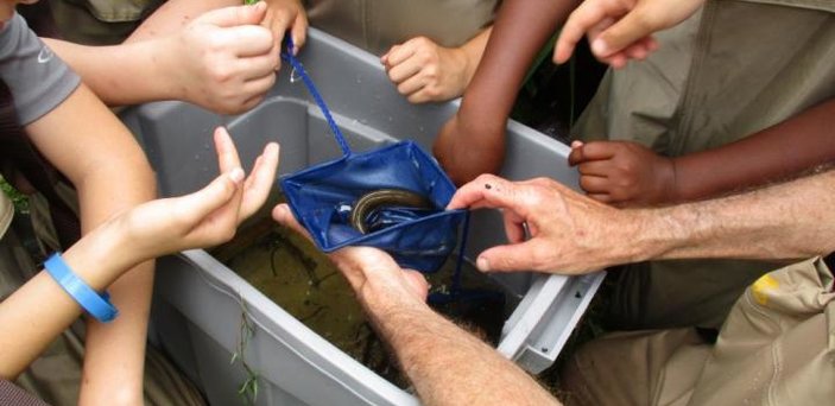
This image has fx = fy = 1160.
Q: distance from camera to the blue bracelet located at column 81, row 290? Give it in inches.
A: 33in
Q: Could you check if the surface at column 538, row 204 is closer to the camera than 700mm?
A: no
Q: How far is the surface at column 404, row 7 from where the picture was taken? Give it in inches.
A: 43in
